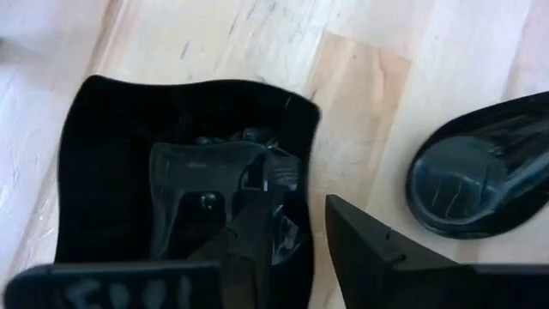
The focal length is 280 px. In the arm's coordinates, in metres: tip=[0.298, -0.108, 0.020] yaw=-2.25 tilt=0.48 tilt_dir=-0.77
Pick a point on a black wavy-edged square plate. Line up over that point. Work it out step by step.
Black wavy-edged square plate: at (112, 172)
Going straight down, the gripper lands at: (298, 203)
Error right in the image ≈ -0.081 m
Error up in the image ≈ 0.014 m
Image right, in the arm's axes = (cos(yaw), sin(yaw)) = (cos(-2.25), sin(-2.25)) = (-0.628, -0.778)
Image up, in the arm's axes = (-sin(yaw), cos(yaw)) = (0.778, -0.628)
Move = error right × image right + error up × image up = -0.081 × (-0.628, -0.778) + 0.014 × (0.778, -0.628) = (0.062, 0.054) m
Target = tip + move = (0.298, -0.108) + (0.062, 0.054) = (0.360, -0.054) m
Length of the move = √(0.062² + 0.054²) = 0.082 m
Lined up before moving (within 0.02 m)? 0.082 ≥ 0.02, so no
